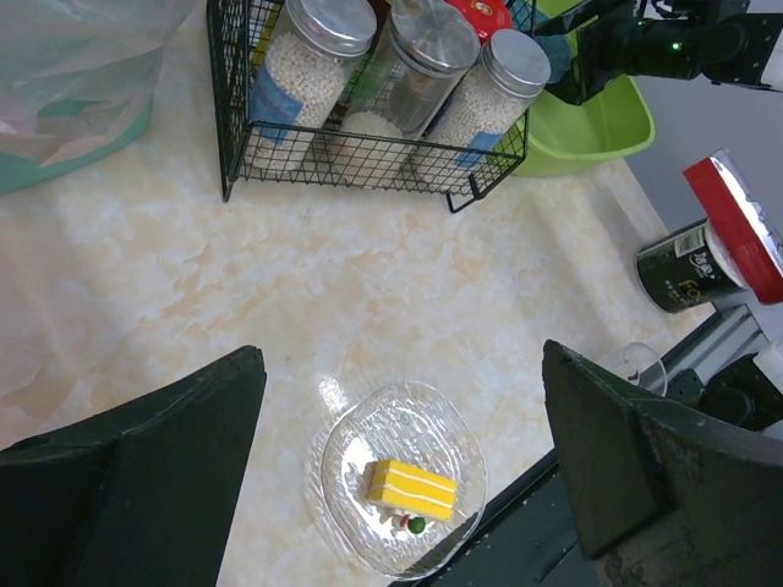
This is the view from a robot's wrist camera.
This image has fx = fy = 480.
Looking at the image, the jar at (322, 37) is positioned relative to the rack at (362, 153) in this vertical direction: up.
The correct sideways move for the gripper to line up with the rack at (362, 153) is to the left.
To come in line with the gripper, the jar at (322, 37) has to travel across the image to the right.
